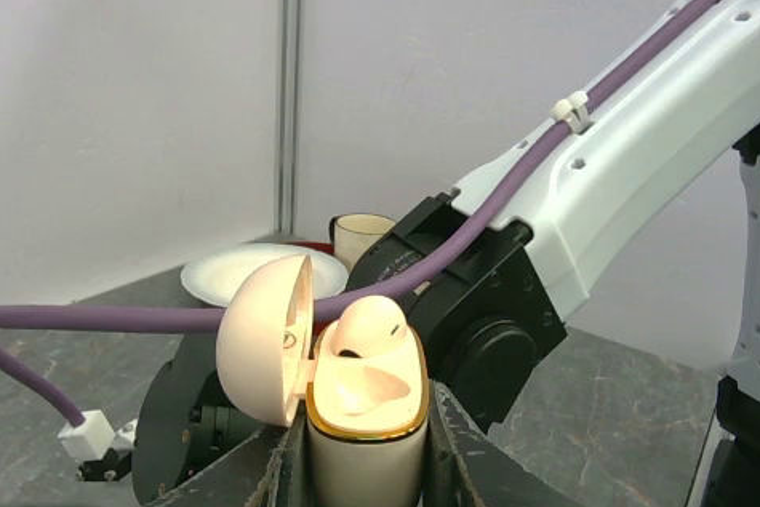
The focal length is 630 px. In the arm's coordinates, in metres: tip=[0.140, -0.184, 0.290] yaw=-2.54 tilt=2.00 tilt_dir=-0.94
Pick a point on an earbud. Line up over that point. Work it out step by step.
Earbud: pixel (372, 325)
Where the gripper would land: below the picture
Gap right in the picture: about -0.001 m
Gap up in the picture: about -0.012 m (measured in the arm's xy plane; from this camera angle, the point appears above the landing spot)
Picture right, in the arm's axes = (cos(yaw), sin(yaw)) = (cos(-2.54), sin(-2.54)) = (-0.824, -0.566)
Picture up, in the arm's axes = (-sin(yaw), cos(yaw)) = (0.566, -0.824)
Move = gap right * picture right + gap up * picture up = -0.001 * (-0.824, -0.566) + (-0.012) * (0.566, -0.824) = (-0.006, 0.010) m
Goal = tip + move = (0.140, -0.184) + (-0.006, 0.010) = (0.134, -0.174) m
Distance to move = sqrt((-0.006)^2 + 0.010^2) = 0.012 m
Lined up before moving (within 0.02 m)? 0.012 < 0.02, so yes
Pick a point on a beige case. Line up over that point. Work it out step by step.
Beige case: pixel (367, 403)
Where the gripper would land: below the picture
Gap right in the picture: about -0.002 m
Gap up in the picture: about -0.031 m (measured in the arm's xy plane; from this camera angle, the point appears above the landing spot)
Picture right, in the arm's axes = (cos(yaw), sin(yaw)) = (cos(-2.54), sin(-2.54)) = (-0.824, -0.566)
Picture up, in the arm's axes = (-sin(yaw), cos(yaw)) = (0.566, -0.824)
Move = gap right * picture right + gap up * picture up = -0.002 * (-0.824, -0.566) + (-0.031) * (0.566, -0.824) = (-0.016, 0.027) m
Goal = tip + move = (0.140, -0.184) + (-0.016, 0.027) = (0.124, -0.157) m
Distance to move = sqrt((-0.016)^2 + 0.027^2) = 0.031 m
Lined up before moving (within 0.02 m)? 0.031 >= 0.02, so no
